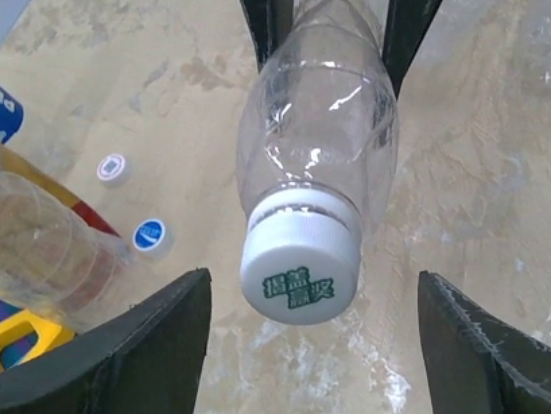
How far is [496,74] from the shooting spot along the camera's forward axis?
42.2 centimetres

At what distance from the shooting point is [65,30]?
67.0 cm

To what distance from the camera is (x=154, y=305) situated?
12.0 centimetres

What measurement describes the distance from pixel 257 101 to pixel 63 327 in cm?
27.3

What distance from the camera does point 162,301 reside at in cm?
12.2

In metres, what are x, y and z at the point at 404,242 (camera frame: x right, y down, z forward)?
(0.095, 0.026, 0.378)

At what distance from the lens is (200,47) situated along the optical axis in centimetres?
56.7

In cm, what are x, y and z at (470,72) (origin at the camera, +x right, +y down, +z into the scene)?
(16.8, -11.6, 43.3)

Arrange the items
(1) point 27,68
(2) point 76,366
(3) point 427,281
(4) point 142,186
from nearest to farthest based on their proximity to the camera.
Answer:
(2) point 76,366, (3) point 427,281, (4) point 142,186, (1) point 27,68

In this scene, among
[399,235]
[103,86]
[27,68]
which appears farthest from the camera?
[27,68]

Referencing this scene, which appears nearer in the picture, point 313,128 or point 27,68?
point 313,128

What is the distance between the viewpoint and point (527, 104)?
399 millimetres

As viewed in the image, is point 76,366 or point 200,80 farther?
point 200,80

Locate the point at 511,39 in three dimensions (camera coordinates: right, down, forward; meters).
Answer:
(0.206, -0.147, 0.435)

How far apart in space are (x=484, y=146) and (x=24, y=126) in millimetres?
461

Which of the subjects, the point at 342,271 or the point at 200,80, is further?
the point at 200,80

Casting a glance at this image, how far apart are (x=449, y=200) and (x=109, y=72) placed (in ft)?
1.32

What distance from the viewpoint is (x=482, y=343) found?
89mm

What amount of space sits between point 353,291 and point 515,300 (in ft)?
0.81

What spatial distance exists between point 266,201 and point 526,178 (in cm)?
29.7

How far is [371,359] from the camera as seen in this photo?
0.35 meters

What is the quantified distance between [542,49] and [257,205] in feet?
1.07

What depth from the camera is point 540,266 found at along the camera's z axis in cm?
33.5
